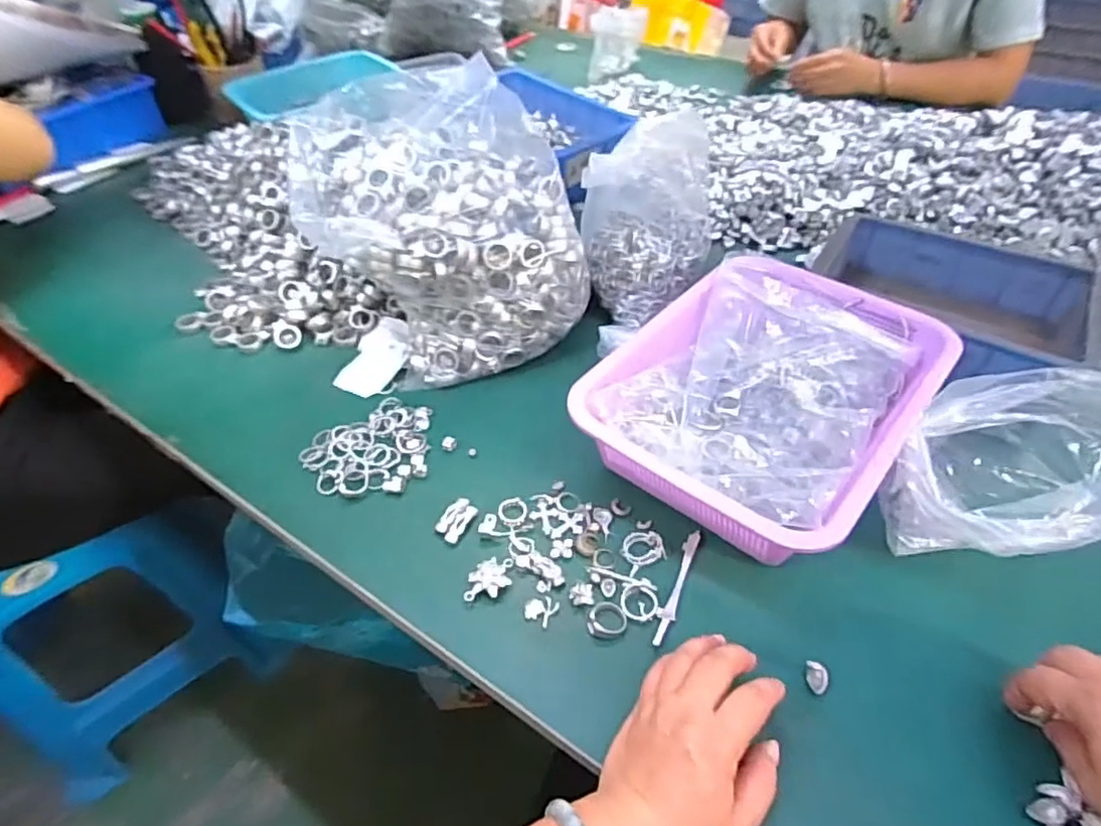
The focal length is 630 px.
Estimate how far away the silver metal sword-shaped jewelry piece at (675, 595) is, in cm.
45.9
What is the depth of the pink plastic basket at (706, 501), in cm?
53.9
